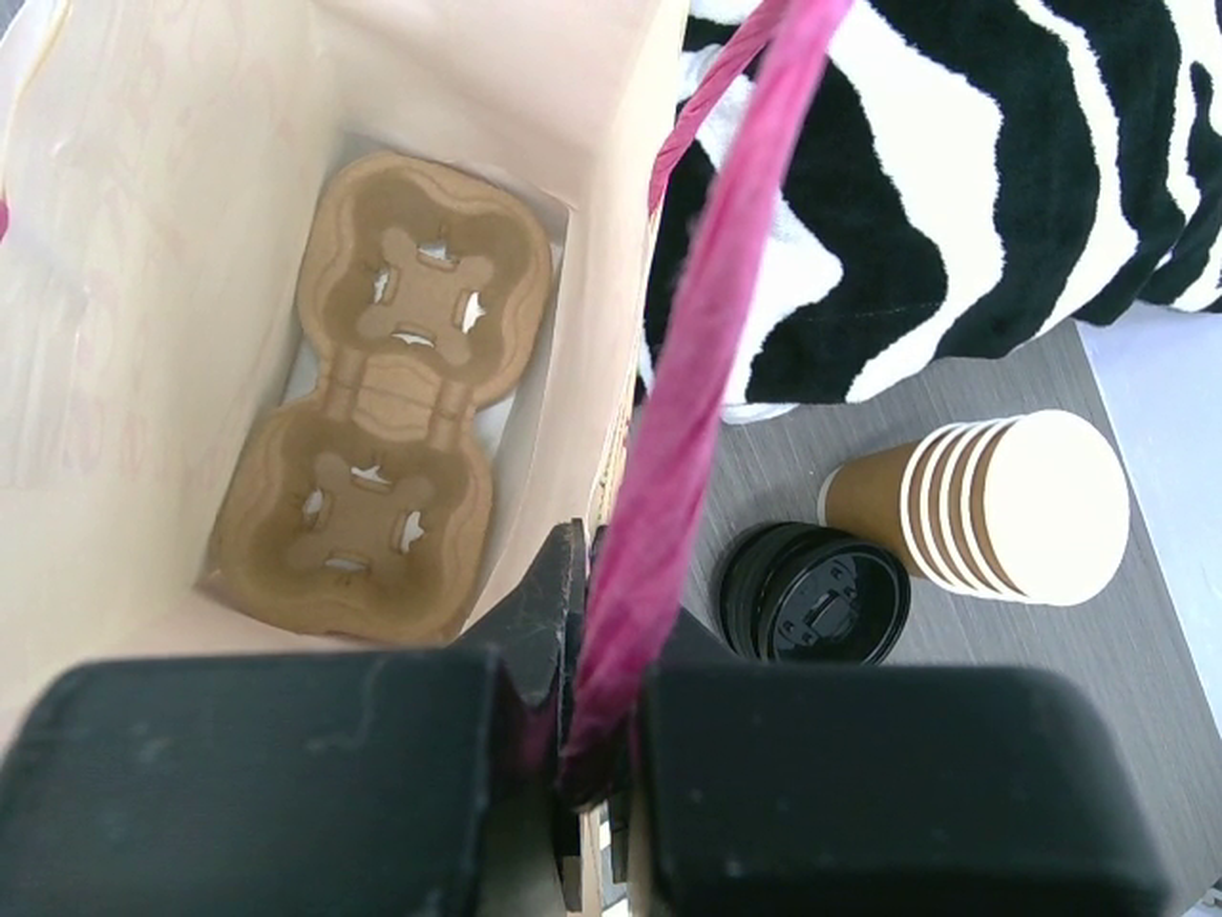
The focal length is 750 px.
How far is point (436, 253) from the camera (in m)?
0.33
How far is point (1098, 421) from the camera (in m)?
0.56
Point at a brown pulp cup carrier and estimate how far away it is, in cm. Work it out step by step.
Location: (358, 505)
Edges: (326, 630), (443, 167)
Span in pixels = √((443 - 326)² + (630 - 167)²) = 478 px
Physical span ≈ 19.5 cm
Depth = focal length × physical span / span in pixels = 750 × 19.5 / 478 = 30.6 cm
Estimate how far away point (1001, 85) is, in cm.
31.6
